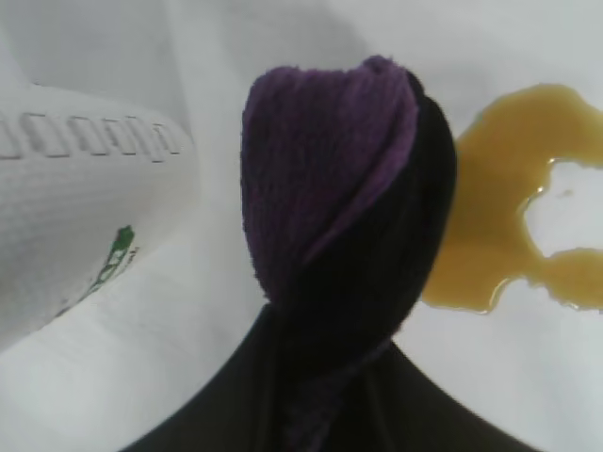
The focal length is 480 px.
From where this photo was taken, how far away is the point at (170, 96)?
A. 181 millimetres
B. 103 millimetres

A

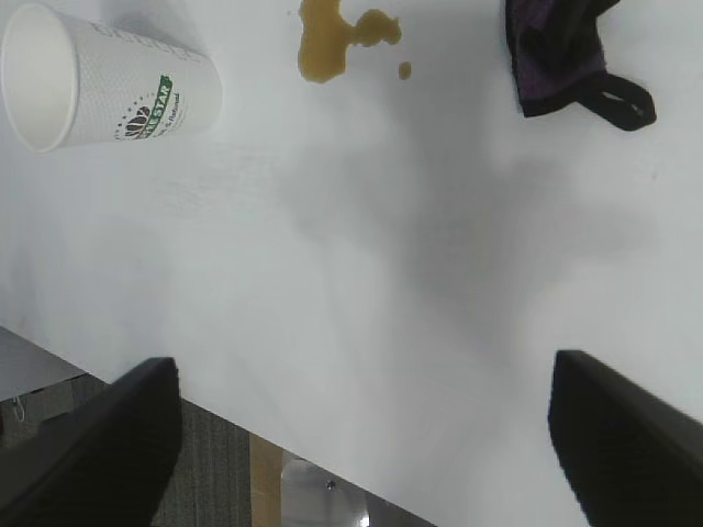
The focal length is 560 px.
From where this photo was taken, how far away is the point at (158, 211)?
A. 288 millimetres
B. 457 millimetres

B

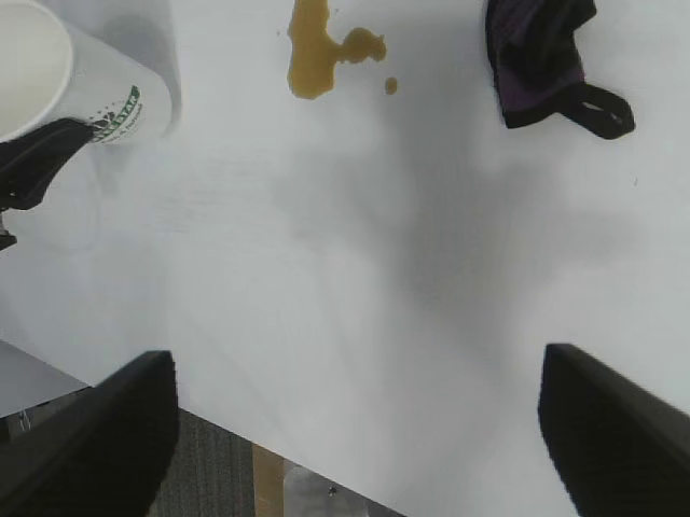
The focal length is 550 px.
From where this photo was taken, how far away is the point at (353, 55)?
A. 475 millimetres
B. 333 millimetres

B

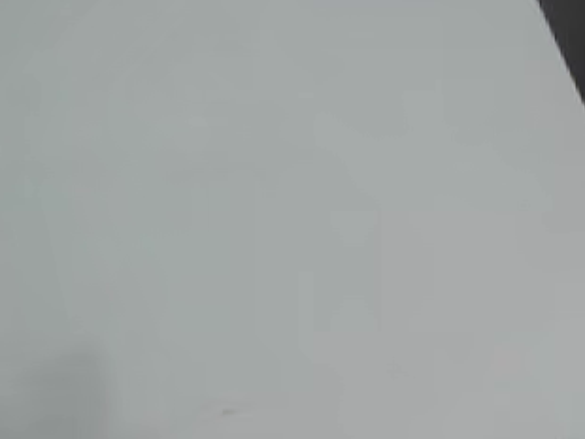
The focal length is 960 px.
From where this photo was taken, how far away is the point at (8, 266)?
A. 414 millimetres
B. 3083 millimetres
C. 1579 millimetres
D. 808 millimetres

A

